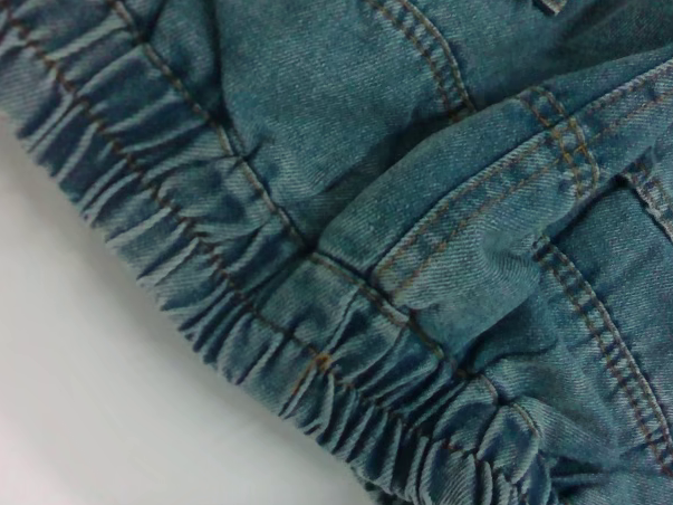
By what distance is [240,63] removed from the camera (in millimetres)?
190

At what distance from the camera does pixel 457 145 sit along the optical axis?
20.5 centimetres

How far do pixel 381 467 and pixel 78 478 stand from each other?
0.282 ft

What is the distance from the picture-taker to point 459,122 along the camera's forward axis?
21.7 cm

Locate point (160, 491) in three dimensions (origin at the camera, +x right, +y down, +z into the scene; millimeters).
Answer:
(-51, 68, 196)

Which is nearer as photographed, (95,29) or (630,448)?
(95,29)

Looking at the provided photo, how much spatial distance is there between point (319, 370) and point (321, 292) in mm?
22

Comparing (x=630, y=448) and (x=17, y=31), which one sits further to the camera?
(x=630, y=448)

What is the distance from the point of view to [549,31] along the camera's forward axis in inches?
8.95

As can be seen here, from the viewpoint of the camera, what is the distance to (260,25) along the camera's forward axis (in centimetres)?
19.3

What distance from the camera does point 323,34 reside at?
0.198 metres

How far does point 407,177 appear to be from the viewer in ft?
0.658

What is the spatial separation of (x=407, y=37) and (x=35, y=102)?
107 millimetres

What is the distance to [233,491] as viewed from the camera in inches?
7.93

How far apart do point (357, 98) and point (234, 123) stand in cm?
3.9

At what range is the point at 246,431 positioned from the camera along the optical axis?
0.202 metres

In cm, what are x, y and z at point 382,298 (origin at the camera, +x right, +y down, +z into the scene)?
(1.3, 1.3, 19.3)

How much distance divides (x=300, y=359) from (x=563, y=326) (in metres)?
0.097

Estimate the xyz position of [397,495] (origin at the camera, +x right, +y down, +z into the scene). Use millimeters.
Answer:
(19, 74, 207)

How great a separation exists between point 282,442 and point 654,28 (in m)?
0.183
